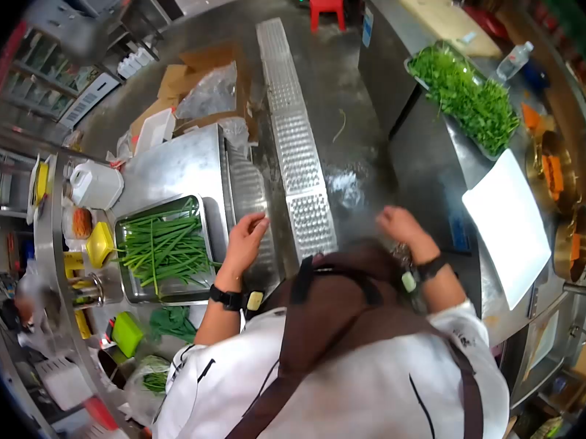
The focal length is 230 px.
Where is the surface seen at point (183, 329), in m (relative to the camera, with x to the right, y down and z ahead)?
(-0.333, 0.334, 0.566)

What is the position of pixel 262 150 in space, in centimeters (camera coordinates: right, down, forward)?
(-20.4, -45.1, 142.5)

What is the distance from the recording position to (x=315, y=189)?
4.507 ft

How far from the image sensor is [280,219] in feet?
4.454

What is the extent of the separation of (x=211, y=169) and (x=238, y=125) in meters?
0.539

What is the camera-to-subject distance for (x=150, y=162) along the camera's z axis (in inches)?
24.99

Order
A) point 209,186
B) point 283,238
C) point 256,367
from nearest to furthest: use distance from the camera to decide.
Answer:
point 256,367, point 209,186, point 283,238

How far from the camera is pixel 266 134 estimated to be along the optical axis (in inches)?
56.21

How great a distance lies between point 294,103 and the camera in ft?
4.708

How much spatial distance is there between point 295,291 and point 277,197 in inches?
40.44

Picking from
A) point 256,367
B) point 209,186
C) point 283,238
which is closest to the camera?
point 256,367

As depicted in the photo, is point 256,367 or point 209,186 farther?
point 209,186

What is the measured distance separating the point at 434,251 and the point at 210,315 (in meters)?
0.438

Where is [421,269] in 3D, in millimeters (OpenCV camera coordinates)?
(257, 103, 392)

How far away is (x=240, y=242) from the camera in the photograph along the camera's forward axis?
1.323 ft

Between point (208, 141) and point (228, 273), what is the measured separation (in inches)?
17.00

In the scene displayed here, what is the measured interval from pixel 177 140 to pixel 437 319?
832 mm

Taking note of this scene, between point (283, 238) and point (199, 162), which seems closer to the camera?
point (199, 162)

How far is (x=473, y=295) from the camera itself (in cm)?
50.7

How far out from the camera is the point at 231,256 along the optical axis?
15.46 inches

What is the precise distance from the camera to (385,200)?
136.0 centimetres

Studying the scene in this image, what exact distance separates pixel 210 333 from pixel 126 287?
468 mm

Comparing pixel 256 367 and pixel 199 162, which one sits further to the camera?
pixel 199 162
